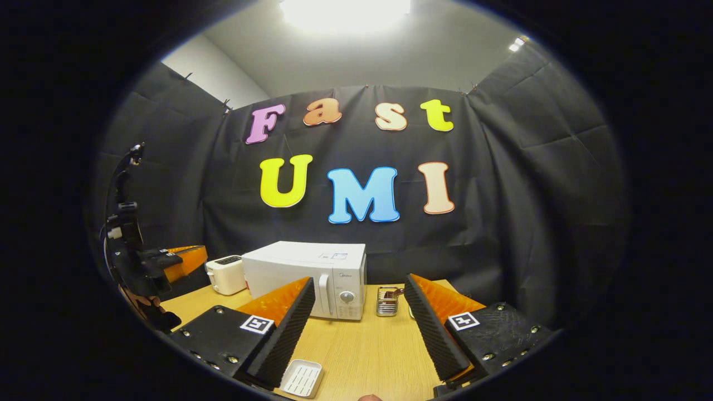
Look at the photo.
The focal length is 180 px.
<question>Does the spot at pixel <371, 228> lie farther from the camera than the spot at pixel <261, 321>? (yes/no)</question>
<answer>Yes</answer>
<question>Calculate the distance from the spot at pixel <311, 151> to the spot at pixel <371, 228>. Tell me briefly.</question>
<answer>Approximately 56.5 centimetres.</answer>
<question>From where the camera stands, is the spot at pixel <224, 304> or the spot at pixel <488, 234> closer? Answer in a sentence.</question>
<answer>The spot at pixel <224, 304> is closer.</answer>
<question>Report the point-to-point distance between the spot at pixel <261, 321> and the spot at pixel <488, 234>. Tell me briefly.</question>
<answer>Approximately 101.4 centimetres.</answer>
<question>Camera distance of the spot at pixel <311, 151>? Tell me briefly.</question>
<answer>Around 91.8 centimetres.</answer>
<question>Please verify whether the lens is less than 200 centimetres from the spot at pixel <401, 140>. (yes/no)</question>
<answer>Yes</answer>
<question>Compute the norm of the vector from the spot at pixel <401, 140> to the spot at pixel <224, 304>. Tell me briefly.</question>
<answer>Around 122.6 centimetres.</answer>
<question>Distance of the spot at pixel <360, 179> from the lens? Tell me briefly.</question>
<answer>89.1 centimetres from the camera.</answer>
